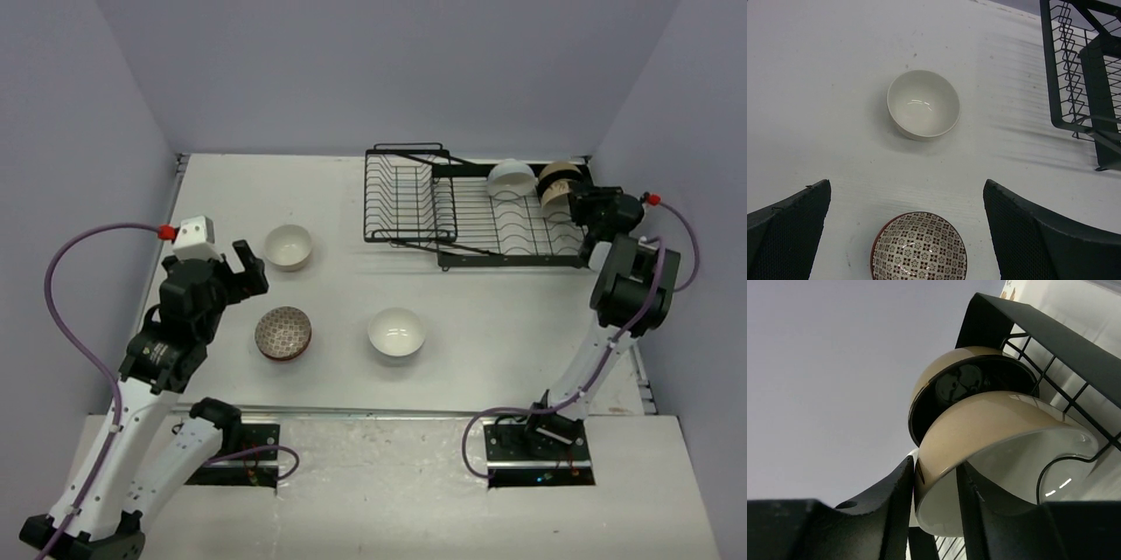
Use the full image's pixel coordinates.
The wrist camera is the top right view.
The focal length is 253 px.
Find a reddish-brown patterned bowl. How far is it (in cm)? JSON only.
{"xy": [919, 260], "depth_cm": 34.7}
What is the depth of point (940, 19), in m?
0.52
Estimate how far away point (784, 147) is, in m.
0.38
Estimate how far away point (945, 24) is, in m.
0.52
